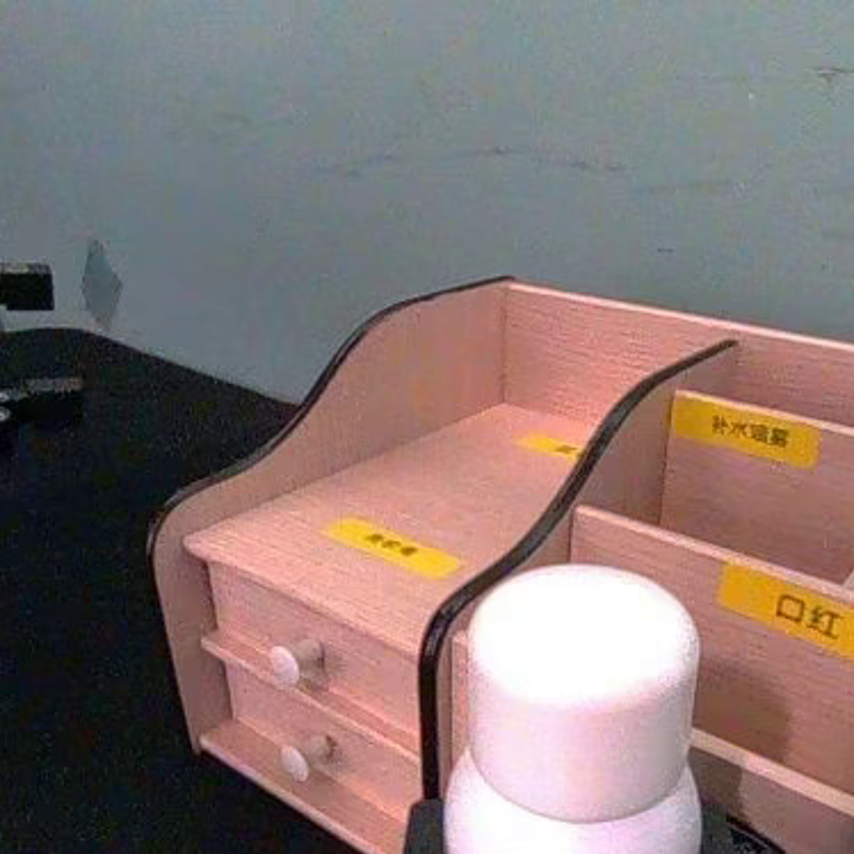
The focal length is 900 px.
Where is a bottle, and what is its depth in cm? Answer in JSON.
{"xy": [571, 816], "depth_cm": 12.4}
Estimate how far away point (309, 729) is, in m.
0.295
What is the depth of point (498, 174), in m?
0.469
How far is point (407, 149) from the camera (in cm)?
50.0
